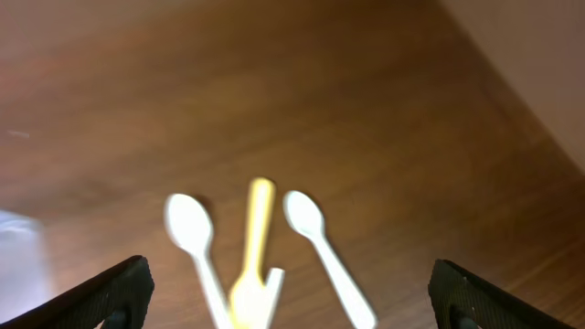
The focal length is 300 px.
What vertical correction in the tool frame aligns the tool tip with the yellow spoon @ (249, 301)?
18.4 centimetres down.
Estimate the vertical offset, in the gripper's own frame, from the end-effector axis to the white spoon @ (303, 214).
12.1 centimetres down.
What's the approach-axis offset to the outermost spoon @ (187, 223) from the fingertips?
Approximately 19.2 centimetres.
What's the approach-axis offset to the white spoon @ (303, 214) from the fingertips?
Approximately 21.0 centimetres.
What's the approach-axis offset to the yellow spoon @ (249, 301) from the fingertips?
Approximately 14.6 centimetres.
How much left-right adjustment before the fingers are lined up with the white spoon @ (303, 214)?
1.5 centimetres right.
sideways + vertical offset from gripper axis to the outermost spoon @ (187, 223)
11.1 centimetres left, 12.1 centimetres down.
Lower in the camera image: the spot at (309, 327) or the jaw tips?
The spot at (309, 327).
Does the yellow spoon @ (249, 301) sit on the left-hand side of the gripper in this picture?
Yes.
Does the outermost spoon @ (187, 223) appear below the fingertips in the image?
No.
